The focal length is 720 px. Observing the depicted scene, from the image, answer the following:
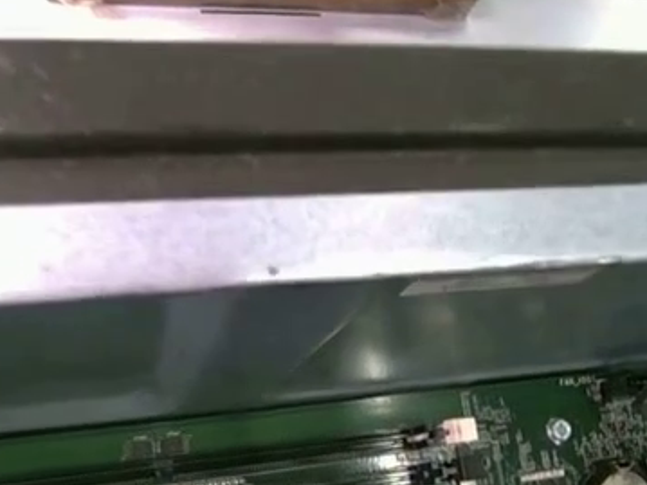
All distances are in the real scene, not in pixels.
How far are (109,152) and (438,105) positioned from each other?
25 millimetres

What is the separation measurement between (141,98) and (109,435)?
15.0 centimetres

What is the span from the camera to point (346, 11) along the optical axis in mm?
275

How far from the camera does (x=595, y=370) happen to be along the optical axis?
0.709ft

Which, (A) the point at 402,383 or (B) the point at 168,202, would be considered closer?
(B) the point at 168,202

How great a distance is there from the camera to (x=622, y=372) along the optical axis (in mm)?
218

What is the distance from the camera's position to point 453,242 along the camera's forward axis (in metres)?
0.054

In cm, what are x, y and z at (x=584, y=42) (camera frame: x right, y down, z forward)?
(10.6, -8.0, 30.0)

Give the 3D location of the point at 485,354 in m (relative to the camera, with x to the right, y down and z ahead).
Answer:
(0.038, 0.027, 0.169)

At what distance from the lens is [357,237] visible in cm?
5.2

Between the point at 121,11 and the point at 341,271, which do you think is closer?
the point at 341,271

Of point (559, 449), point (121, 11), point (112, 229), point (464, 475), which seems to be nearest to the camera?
point (112, 229)

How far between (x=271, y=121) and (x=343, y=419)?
0.511ft

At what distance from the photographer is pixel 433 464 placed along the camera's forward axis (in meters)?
0.191

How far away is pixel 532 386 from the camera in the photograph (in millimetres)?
217

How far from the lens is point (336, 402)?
193 millimetres

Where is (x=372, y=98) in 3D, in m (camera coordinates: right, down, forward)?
(0.004, -0.011, 0.055)

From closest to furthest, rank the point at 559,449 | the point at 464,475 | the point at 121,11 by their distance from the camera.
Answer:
the point at 464,475, the point at 559,449, the point at 121,11

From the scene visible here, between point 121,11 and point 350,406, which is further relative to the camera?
point 121,11

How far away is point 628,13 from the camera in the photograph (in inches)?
12.27

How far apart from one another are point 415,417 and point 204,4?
0.525ft

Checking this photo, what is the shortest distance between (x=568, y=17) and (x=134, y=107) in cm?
28.9

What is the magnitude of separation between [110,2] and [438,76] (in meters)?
0.220
